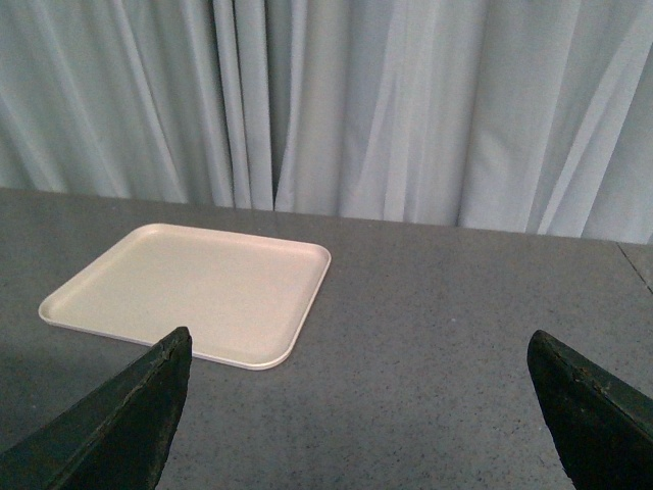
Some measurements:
Kindly provide the distance between the pale curtain at (407, 103) and the plate at (195, 290).
A. 78 centimetres
B. 166 centimetres
C. 37 centimetres
D. 17 centimetres
-> C
The plate at (195, 290) closer than 90 centimetres to the lens?
A. Yes
B. No
-> A
what is distance of the pale curtain at (407, 103) to the camera
A. 204 centimetres
B. 105 centimetres
C. 395 centimetres
D. 54 centimetres
-> D
What distance separates the surface at (102, 327) from the camera?
A. 45 centimetres
B. 72 centimetres
-> A
How far is the surface at (414, 129) from me, looking through this camera?
A. 81 centimetres
B. 115 centimetres
C. 57 centimetres
-> C
Given the surface at (355, 296) and the surface at (232, 116), return the one closer to the camera.
A. the surface at (355, 296)
B. the surface at (232, 116)
-> A
Which of these two is further from the camera: the surface at (605, 461), the surface at (632, 228)?
A. the surface at (605, 461)
B. the surface at (632, 228)
-> B
Estimate the camera's range to the surface at (10, 382).
A. 39 centimetres
B. 20 centimetres
-> A
